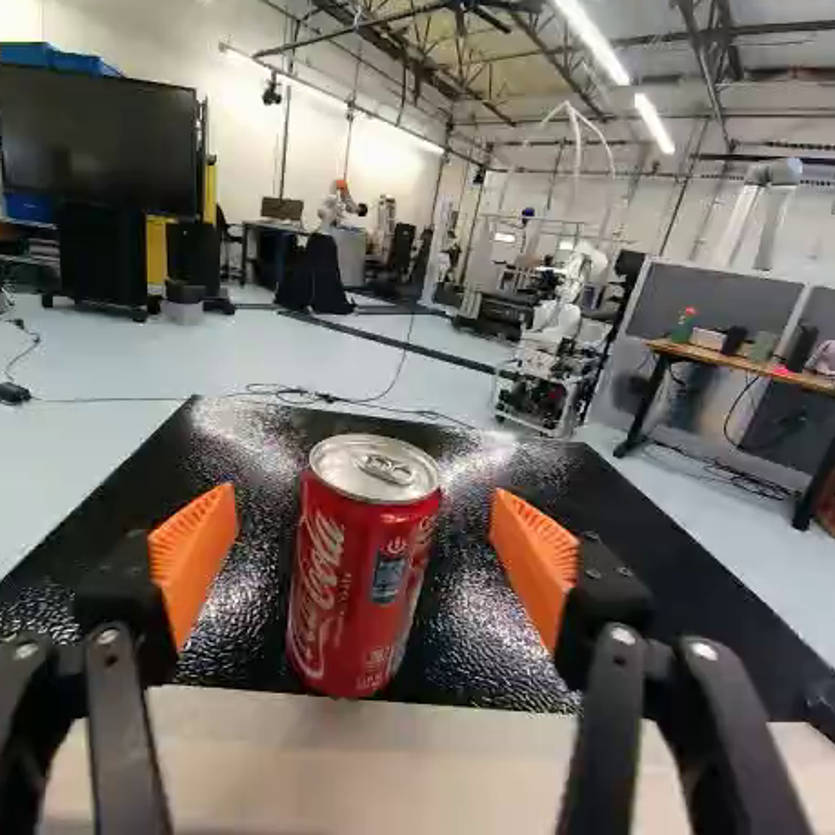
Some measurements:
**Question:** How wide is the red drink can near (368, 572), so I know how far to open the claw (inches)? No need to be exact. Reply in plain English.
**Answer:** Width-wise, the red drink can near (368, 572) comes in at 2 in.

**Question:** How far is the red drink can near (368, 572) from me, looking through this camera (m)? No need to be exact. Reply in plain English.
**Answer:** The distance from the camera to the red drink can near (368, 572) is 0.16 m.

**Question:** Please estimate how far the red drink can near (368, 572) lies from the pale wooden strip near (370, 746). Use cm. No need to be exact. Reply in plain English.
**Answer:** The pale wooden strip near (370, 746) lies at a distance from the red drink can near (368, 572) of about 7 cm.

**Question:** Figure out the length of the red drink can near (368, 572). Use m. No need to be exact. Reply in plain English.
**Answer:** In the real world, the longest dimension of the red drink can near (368, 572) is about 0.11 m.

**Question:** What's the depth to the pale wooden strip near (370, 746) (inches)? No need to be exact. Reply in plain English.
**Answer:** The pale wooden strip near (370, 746) sits 7 in from the camera.

